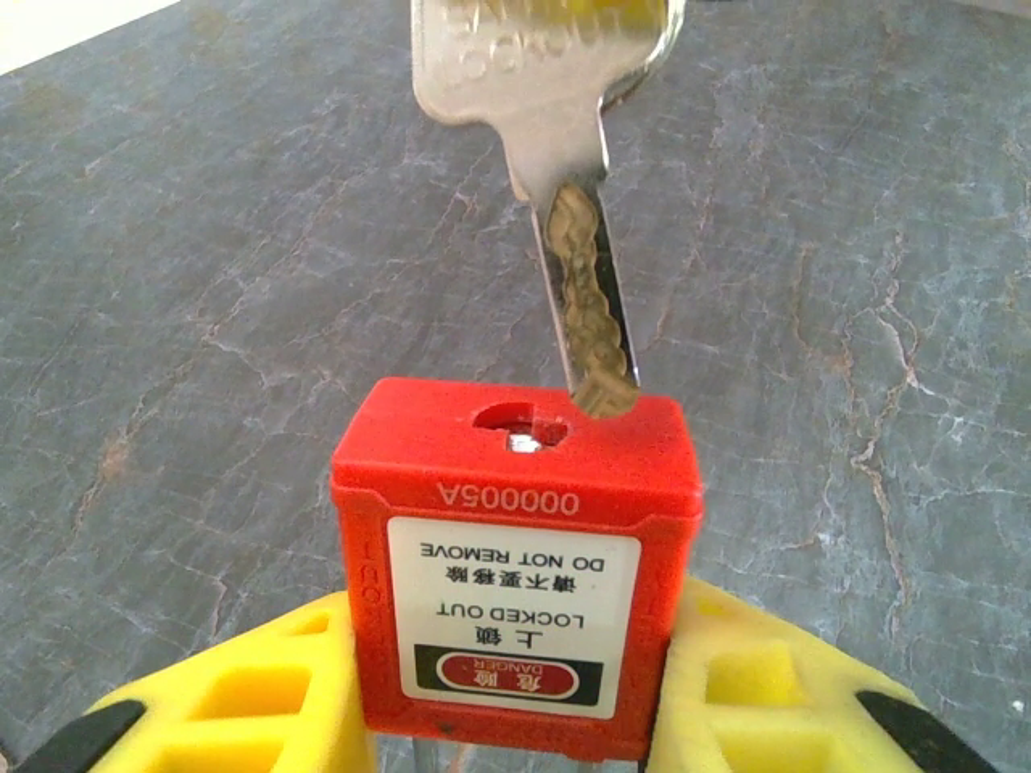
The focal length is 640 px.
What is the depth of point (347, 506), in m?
0.067
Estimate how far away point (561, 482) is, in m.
0.064
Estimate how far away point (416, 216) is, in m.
0.318
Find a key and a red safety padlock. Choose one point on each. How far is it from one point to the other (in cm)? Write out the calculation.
Key: at (532, 68), depth ≈ 5.9 cm
Red safety padlock: at (517, 530), depth ≈ 6.6 cm
Gap in the image plane ≈ 4.5 cm
Depth gap = 6.6 − 5.9 = 0.7 cm
Total distance = √(gap in the image plane² + depth gap²) = √(4.5² + 0.7²) = 4.6 cm
